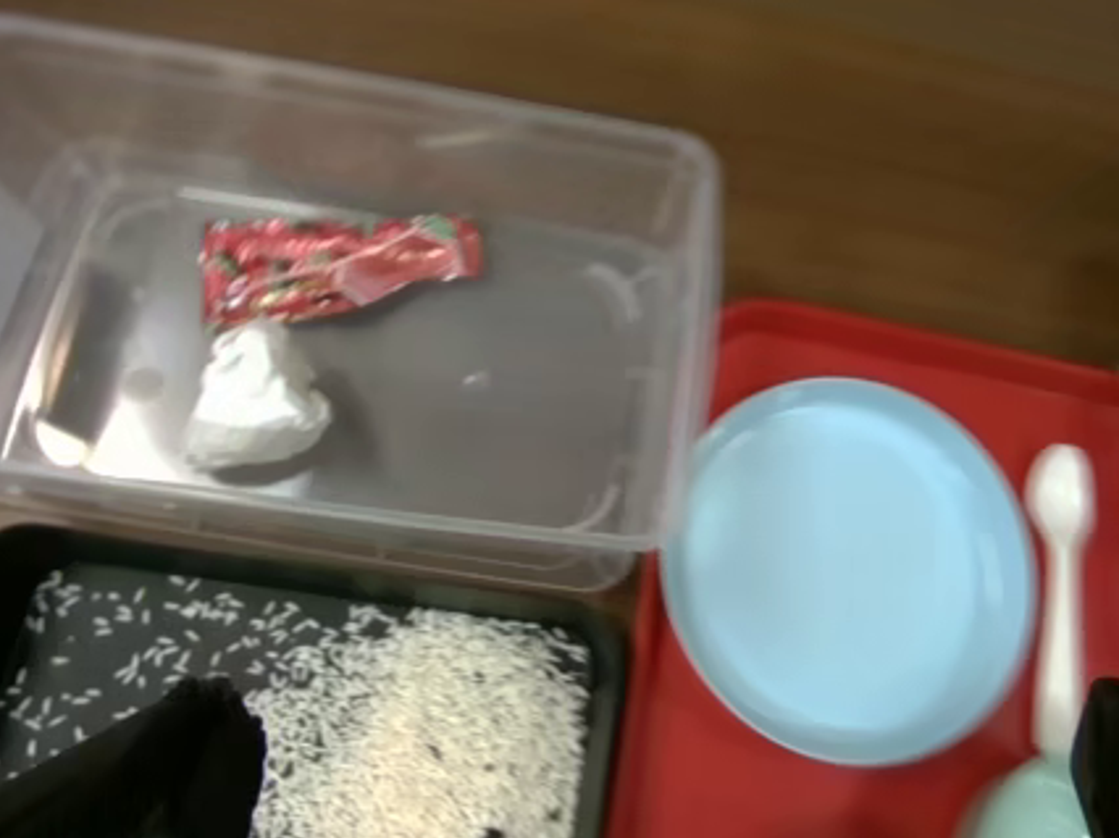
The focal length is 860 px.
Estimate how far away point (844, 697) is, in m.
0.402
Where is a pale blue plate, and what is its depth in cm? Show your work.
Pixel: (844, 563)
Opposite edges: (794, 750), (912, 397)
Apparent size = √((912 - 794)² + (750 - 397)²) = 372 px
True size ≈ 18.3 cm
Depth = focal length · true size / apparent size = 860 · 18.3 / 372 = 42.3 cm
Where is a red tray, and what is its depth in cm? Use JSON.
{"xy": [747, 815], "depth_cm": 38.3}
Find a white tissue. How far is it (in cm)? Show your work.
Pixel: (261, 413)
Opposite edges: (243, 325), (261, 461)
Apparent size = √((261 - 243)² + (461 - 325)²) = 137 px
True size ≈ 5.8 cm
Depth = focal length · true size / apparent size = 860 · 5.8 / 137 = 36.4 cm
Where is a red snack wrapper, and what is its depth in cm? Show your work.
Pixel: (290, 271)
Opposite edges: (203, 274), (479, 267)
Apparent size = √((479 - 203)² + (274 - 267)²) = 276 px
True size ≈ 13.2 cm
Depth = focal length · true size / apparent size = 860 · 13.2 / 276 = 41.1 cm
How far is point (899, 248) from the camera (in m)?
0.496
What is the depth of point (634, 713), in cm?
38.3
